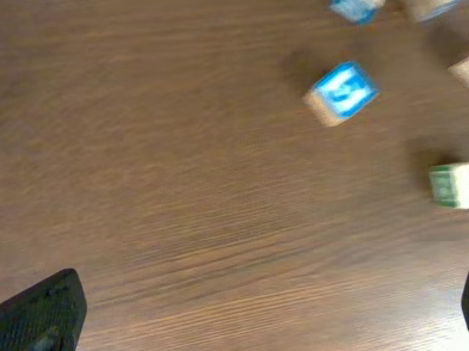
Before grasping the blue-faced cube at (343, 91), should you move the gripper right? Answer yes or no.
yes

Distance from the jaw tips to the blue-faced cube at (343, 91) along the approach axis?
18.0 cm

